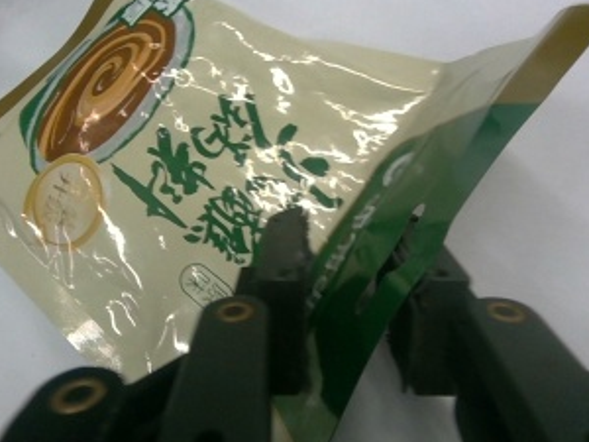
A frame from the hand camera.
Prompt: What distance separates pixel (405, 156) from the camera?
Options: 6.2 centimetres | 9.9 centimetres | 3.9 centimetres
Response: 9.9 centimetres

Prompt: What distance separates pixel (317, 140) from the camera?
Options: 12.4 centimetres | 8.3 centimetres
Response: 12.4 centimetres

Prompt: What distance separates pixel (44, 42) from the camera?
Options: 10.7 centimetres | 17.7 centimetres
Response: 17.7 centimetres

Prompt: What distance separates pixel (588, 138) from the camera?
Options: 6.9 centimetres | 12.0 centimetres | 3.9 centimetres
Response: 12.0 centimetres

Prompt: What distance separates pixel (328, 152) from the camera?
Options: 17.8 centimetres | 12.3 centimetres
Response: 12.3 centimetres

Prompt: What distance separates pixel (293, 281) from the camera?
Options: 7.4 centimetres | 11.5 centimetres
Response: 7.4 centimetres

